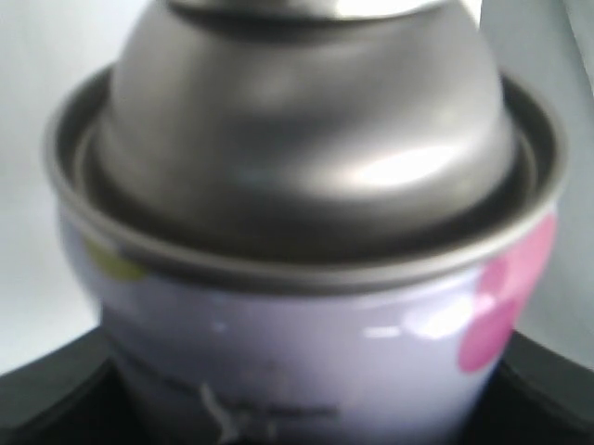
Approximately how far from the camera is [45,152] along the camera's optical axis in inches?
6.12

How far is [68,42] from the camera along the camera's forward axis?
0.160m

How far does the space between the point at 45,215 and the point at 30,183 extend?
0.013 m

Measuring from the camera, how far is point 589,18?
583 millimetres

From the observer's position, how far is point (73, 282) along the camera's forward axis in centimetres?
17.6

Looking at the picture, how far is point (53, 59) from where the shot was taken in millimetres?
158

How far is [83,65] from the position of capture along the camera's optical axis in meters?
0.165

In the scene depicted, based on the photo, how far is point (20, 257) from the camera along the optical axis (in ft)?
0.530

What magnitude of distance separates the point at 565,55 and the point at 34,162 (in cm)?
62.0

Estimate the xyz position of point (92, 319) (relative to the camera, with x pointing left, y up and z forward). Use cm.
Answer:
(8.1, -4.6, 18.3)

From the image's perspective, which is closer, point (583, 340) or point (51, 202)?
point (51, 202)

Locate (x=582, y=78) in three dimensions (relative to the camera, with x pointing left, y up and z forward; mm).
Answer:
(-371, 163, 599)

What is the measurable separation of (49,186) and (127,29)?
0.065m

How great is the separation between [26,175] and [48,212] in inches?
0.60

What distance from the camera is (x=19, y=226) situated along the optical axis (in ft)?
0.524

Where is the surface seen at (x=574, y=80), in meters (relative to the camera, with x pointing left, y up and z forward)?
(-0.354, 0.158, 0.589)

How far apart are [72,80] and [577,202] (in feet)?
2.202

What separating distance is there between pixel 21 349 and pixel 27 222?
4.7 centimetres

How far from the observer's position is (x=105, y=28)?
0.168 m
